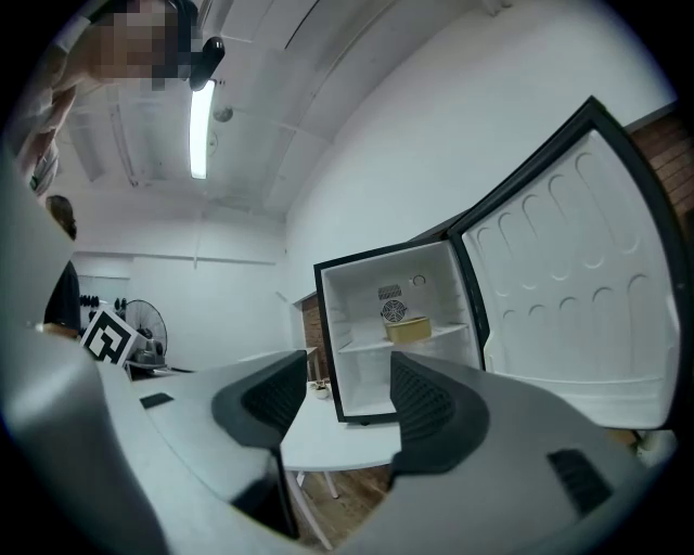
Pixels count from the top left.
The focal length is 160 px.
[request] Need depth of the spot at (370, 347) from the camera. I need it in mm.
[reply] roughly 408 mm
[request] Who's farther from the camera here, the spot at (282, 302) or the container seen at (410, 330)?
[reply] the spot at (282, 302)
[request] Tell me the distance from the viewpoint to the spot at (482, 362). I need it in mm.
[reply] roughly 308 mm
